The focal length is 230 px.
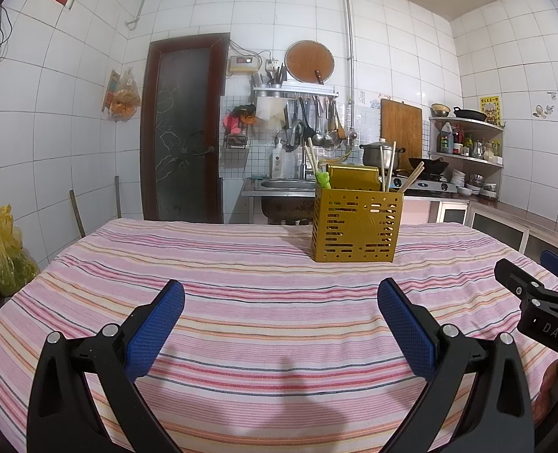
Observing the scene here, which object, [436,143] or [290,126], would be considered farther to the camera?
[436,143]

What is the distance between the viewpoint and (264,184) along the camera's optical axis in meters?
1.35

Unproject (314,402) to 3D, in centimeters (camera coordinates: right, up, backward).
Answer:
(2.8, -14.0, -14.6)

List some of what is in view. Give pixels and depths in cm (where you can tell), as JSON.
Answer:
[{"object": "green-topped utensil", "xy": [323, 181], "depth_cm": 36.2}, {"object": "striped tablecloth", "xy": [242, 278], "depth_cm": 33.5}, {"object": "sink counter", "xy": [280, 187]}, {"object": "yellow bag", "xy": [5, 251]}, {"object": "yellow slotted utensil holder", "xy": [358, 228], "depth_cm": 38.6}]

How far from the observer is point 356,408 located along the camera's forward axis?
13.6 centimetres

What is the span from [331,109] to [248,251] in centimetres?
144.8

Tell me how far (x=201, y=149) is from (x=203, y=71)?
602 millimetres

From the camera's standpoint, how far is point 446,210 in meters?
1.25

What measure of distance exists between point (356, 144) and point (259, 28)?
1.19m

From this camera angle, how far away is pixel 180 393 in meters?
0.14

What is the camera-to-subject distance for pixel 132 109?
1.36m

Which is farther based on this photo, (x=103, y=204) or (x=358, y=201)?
(x=103, y=204)

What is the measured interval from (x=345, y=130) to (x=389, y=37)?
1074 millimetres

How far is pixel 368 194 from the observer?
1.204 feet

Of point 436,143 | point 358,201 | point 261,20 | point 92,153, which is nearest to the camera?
point 358,201

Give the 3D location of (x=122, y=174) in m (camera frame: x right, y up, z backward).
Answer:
(-1.239, 0.398, -1.526)

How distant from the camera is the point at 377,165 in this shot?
1.30 meters

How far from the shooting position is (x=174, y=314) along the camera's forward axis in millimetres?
93
